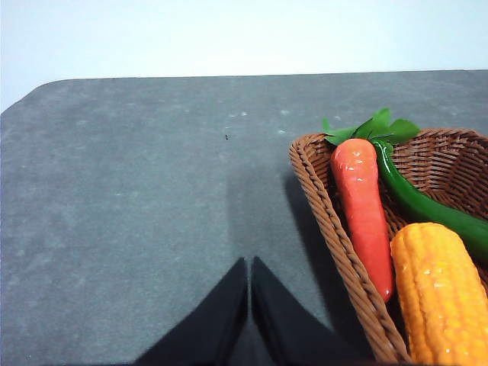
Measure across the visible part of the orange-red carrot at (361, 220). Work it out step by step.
Physical span ≈ 2.9 cm
Opposite edges: (347, 223), (384, 217)
Span in the image = √((384 - 347)² + (223 - 217)²) = 37 px
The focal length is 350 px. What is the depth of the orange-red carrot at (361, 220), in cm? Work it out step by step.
Depth = focal length × physical span / span in the image = 350 × 2.9 / 37 = 27.4 cm
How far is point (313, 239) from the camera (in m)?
0.308
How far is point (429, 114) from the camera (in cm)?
54.9
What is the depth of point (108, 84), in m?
0.671
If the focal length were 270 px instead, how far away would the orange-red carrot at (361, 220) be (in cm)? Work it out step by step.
Depth = focal length × physical span / span in the image = 270 × 2.9 / 37 = 21.2 cm
